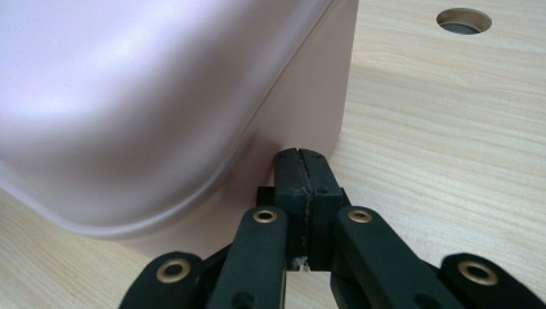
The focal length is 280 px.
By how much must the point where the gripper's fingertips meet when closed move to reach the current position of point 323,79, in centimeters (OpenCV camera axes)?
(1.5, -4.1, 1.7)

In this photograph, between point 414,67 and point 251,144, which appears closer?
point 251,144

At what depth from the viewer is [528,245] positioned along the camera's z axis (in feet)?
0.521

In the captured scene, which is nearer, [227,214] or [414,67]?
[227,214]

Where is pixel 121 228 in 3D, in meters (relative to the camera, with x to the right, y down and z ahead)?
(-0.042, 0.021, 0.077)

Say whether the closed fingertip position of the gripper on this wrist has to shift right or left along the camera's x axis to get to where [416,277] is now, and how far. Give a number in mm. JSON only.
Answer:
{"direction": "right", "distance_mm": 18}

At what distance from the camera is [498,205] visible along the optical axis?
0.570 ft

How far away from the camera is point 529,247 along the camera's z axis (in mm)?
158

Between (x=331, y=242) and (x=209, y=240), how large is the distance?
0.149ft

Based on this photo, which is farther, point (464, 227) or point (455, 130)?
point (455, 130)

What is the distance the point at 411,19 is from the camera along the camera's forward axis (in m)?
0.298

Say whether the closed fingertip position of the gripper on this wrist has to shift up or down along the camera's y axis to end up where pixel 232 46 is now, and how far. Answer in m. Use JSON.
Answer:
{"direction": "up", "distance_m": 0.033}

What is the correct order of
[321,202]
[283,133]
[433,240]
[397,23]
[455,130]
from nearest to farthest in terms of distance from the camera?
[321,202], [283,133], [433,240], [455,130], [397,23]

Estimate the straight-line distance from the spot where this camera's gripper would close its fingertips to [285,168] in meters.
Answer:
0.018

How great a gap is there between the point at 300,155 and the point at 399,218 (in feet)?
0.325

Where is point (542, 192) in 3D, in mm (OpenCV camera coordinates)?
(170, 24, 175)

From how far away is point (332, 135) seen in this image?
0.193m

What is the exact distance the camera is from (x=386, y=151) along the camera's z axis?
207mm

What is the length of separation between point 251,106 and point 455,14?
1.088 ft

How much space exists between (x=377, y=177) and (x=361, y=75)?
108 mm

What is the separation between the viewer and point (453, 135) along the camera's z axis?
20.7 cm

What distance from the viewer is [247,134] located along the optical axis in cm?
8.3

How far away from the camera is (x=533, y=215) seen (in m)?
0.167

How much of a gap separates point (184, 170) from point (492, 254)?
179mm

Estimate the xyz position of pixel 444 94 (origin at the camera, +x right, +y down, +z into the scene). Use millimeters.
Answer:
(144, -50, 232)

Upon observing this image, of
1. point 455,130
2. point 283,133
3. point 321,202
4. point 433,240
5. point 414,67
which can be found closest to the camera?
point 321,202
